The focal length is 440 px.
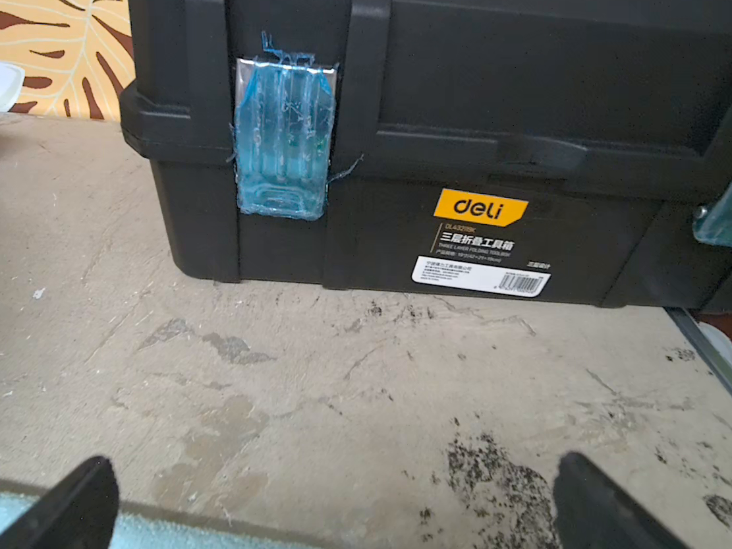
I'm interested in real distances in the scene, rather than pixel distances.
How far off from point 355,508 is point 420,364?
0.278 ft

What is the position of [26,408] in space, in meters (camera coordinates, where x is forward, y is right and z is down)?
(0.210, -0.166, 0.061)

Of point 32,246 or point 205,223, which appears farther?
point 32,246

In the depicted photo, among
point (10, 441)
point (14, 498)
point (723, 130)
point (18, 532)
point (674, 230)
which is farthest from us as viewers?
point (674, 230)

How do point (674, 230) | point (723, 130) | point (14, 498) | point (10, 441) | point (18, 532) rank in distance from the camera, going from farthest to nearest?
1. point (674, 230)
2. point (723, 130)
3. point (10, 441)
4. point (14, 498)
5. point (18, 532)

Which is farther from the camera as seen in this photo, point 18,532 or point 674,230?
point 674,230

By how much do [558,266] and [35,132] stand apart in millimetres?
459

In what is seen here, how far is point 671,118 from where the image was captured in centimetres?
22.8

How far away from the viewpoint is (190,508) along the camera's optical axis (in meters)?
0.194

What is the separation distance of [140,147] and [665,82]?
0.843ft

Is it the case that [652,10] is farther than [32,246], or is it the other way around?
[32,246]

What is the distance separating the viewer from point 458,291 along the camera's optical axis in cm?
29.8

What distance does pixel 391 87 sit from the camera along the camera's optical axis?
0.671ft

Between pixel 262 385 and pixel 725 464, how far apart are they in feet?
0.789

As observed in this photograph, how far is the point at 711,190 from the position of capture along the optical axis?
248 mm

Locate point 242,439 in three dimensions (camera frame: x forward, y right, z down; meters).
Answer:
(0.218, -0.061, 0.073)

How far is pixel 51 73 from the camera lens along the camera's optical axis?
1.400 feet

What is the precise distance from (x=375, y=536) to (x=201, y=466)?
0.268 ft

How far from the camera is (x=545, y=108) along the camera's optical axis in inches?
8.62

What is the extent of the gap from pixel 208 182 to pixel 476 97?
14.2cm

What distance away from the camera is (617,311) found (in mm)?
324

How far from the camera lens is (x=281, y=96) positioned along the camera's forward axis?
0.193 meters

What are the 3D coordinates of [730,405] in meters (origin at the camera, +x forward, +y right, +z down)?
(0.280, 0.207, 0.068)
